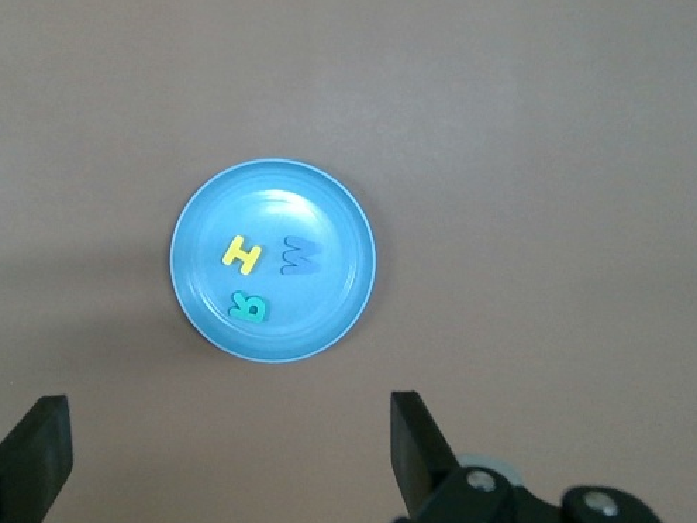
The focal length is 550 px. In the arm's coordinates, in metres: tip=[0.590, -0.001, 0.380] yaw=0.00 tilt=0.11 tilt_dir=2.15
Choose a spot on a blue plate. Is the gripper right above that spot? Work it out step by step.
Blue plate: at (272, 245)
Going straight down, the gripper lands at: (276, 252)
Error right in the picture ≈ -0.003 m
Error up in the picture ≈ 0.007 m
Picture right, in the arm's axes = (cos(yaw), sin(yaw)) = (cos(0.00), sin(0.00)) = (1.000, 0.000)
Picture up, in the arm's axes = (-sin(yaw), cos(yaw)) = (0.000, 1.000)
Move = error right · picture right + error up · picture up = -0.003 · (1.000, 0.000) + 0.007 · (0.000, 1.000) = (-0.003, 0.007) m
Target = tip + move = (0.590, -0.001) + (-0.003, 0.007) = (0.587, 0.006) m
Length of the move = √((-0.003)² + 0.007²) = 0.008 m
Lined up (within 0.02 m)? 0.008 < 0.02, so yes
